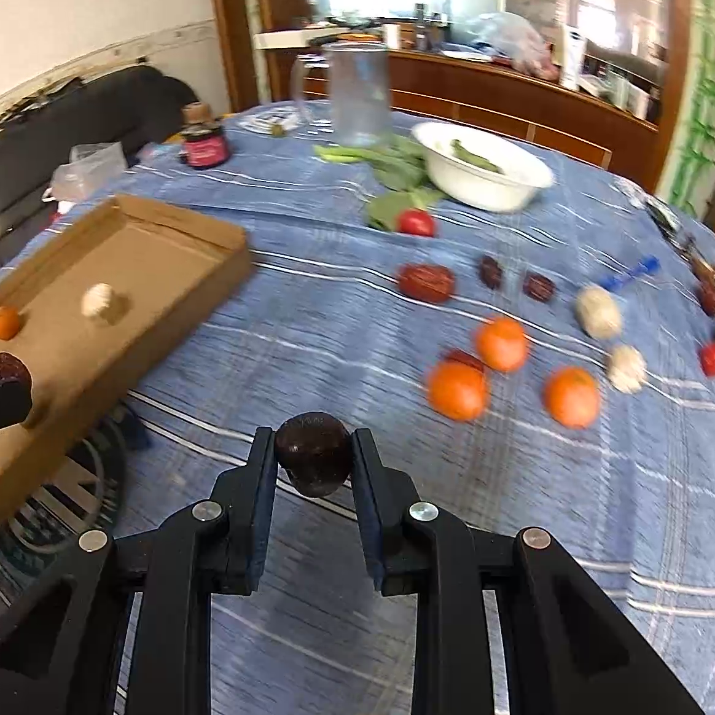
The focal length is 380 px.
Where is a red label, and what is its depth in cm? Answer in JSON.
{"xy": [209, 150], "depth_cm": 43.4}
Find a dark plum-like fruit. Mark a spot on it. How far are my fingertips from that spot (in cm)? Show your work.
Where the fingertips would meet: pixel (311, 444), depth ≈ 12.9 cm
Dark plum-like fruit: pixel (312, 444), depth ≈ 10.9 cm
Ahead = object depth - fingertip depth = 10.9 - 12.9 = -2.0 cm
Right of the fingertips ≈ 0.0 cm
Down from the fingertips ≈ -0.6 cm
Distance = √(ahead² + right² + down²) = √((-2.0)² + 0.0² + (-0.6)²) = 2.1 cm
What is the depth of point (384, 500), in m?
0.080
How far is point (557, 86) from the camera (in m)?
0.563
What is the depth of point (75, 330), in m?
0.268
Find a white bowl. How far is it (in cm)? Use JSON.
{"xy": [506, 192], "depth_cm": 30.1}
